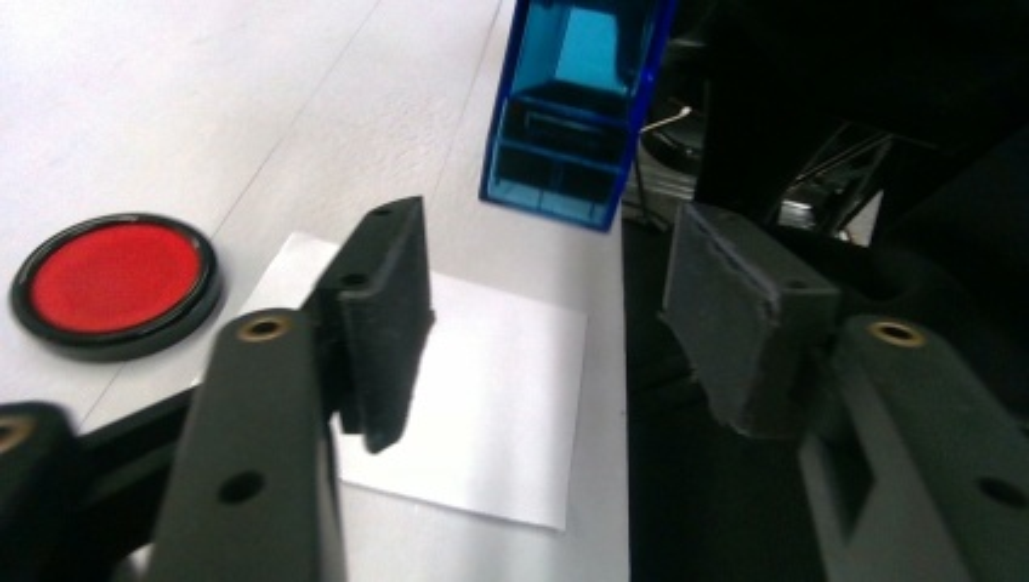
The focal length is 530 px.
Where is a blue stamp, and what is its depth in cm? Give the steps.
Location: (571, 110)
Edge pixels: (503, 80), (644, 118)
Size in the image = sqrt((644 - 503)^2 + (118 - 80)^2) = 146 px
True size ≈ 3.1 cm
Distance = focal length * true size / size in the image = 530 * 3.1 / 146 = 11.3 cm
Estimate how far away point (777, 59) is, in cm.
32.5
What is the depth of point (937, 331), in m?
0.260
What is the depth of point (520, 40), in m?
0.107
